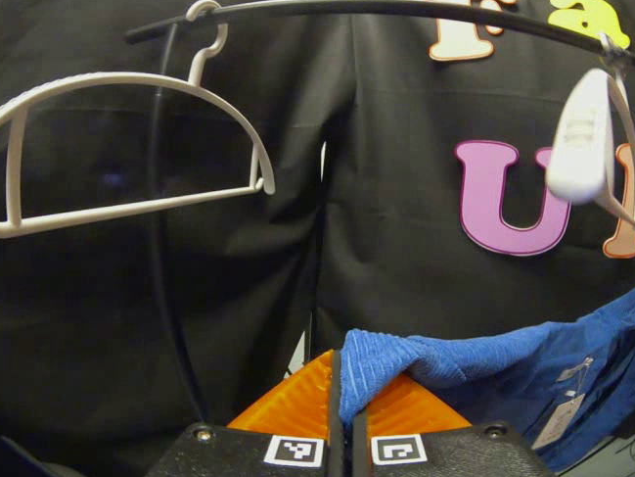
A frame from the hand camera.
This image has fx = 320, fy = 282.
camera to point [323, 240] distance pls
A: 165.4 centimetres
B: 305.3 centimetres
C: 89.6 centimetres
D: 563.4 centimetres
C: 89.6 centimetres
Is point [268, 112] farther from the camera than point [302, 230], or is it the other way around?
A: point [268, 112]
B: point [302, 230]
B: point [302, 230]
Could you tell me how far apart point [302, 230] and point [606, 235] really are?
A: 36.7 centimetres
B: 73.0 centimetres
B: 73.0 centimetres
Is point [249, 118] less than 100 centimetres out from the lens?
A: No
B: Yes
B: Yes
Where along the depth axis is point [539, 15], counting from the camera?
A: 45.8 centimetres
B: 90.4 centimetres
A: 45.8 centimetres
